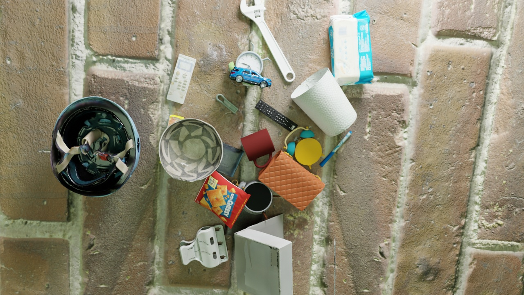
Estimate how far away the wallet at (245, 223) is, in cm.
116.7
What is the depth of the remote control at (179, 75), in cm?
109.1
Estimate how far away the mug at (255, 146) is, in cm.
110.5
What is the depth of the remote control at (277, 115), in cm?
112.9
